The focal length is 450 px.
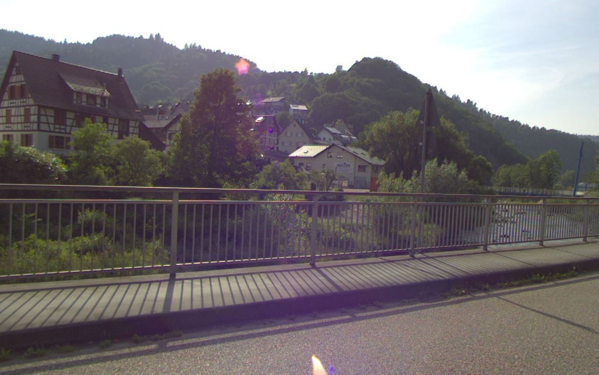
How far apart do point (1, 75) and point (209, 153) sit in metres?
28.9

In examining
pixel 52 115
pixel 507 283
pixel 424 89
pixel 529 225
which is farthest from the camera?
pixel 52 115

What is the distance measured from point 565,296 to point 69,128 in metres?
53.3

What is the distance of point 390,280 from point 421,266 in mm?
1320

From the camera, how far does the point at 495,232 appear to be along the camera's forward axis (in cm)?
1054

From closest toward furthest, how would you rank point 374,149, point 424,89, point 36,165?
point 424,89
point 36,165
point 374,149

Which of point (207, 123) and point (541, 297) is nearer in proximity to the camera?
point (541, 297)

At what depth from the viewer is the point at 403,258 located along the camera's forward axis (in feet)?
27.4

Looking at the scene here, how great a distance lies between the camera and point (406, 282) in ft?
22.1

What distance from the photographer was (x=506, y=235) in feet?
35.7

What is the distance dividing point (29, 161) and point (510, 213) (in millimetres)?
31853

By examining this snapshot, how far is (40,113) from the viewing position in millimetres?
47442

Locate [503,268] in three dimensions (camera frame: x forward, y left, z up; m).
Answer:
(8.16, -3.65, -1.40)

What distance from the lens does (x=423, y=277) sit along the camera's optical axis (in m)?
7.03

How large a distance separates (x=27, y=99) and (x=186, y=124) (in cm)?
2110

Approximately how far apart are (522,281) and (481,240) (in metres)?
2.29

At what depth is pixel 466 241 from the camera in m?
9.95

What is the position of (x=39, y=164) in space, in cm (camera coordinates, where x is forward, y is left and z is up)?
(3191, 1881, 163)

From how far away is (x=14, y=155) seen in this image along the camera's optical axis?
102ft

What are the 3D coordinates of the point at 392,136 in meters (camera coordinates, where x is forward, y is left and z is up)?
(74.79, -15.30, 8.09)

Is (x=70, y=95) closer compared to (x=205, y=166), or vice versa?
(x=205, y=166)

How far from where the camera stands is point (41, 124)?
156 ft

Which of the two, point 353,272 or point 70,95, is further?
point 70,95
